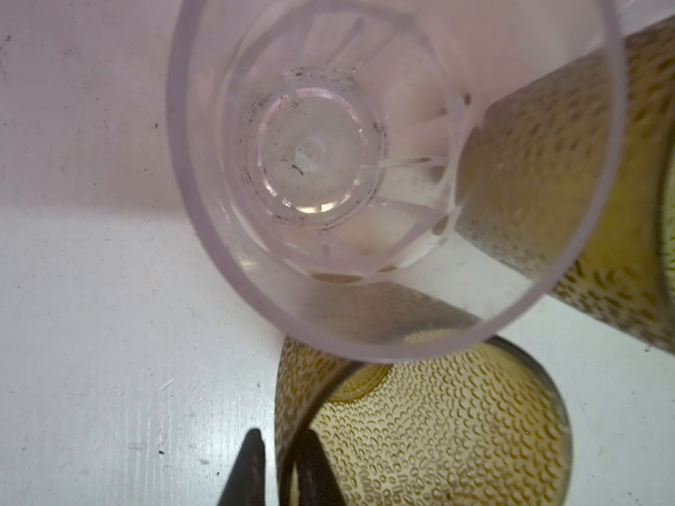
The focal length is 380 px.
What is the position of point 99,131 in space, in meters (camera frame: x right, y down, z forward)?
(-0.089, -0.043, 0.129)

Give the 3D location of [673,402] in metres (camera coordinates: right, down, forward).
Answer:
(0.169, 0.071, 0.226)

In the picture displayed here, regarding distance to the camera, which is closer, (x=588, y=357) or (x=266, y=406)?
(x=266, y=406)

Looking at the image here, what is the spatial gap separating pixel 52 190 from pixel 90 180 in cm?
1.4

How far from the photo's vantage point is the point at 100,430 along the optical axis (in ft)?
0.49

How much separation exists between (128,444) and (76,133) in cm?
12.1

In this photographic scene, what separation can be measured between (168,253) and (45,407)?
3.07 inches

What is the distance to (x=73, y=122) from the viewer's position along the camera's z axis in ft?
0.41

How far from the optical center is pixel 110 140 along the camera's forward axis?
0.13 metres

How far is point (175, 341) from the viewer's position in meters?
0.15

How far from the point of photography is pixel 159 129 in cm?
13.5

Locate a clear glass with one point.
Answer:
(396, 131)

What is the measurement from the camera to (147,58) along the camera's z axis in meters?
0.13

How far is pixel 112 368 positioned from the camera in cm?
14.5

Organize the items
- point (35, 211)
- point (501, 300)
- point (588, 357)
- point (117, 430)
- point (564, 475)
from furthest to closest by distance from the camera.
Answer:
point (588, 357), point (117, 430), point (35, 211), point (564, 475), point (501, 300)

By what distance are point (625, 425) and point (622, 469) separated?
0.02 metres

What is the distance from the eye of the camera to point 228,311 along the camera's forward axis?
15.5 cm

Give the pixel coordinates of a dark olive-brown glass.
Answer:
[438,463]

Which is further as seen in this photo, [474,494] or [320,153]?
[320,153]
